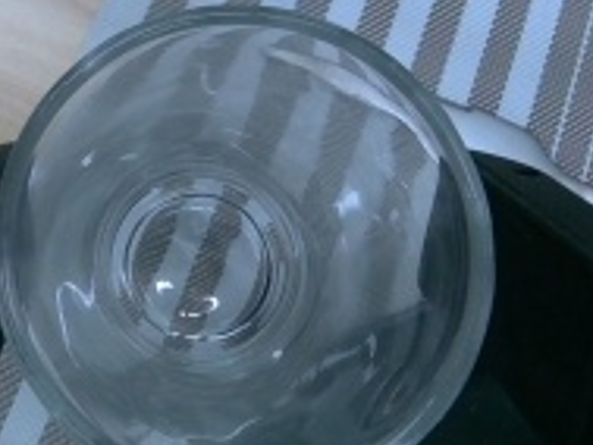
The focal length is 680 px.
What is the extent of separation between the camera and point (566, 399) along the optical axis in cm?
8.3

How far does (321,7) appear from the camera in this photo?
23.6 cm

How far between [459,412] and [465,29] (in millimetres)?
129

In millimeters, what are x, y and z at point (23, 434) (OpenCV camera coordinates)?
(-79, 62, 192)

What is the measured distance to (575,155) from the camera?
25.8 cm

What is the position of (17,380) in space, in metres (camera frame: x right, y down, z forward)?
(-0.082, 0.047, 0.193)

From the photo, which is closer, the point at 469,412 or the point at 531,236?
the point at 531,236

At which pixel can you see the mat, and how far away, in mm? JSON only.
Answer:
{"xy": [503, 36], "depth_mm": 255}

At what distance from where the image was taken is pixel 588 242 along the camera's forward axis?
3.15 inches

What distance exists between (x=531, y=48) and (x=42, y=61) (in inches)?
6.75

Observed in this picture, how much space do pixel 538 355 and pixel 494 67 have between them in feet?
0.604

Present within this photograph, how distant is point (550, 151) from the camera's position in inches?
10.03

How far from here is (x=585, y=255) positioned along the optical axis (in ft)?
0.257

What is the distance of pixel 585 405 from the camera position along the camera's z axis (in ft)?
0.263

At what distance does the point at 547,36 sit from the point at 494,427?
0.137 metres

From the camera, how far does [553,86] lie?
25.9 centimetres
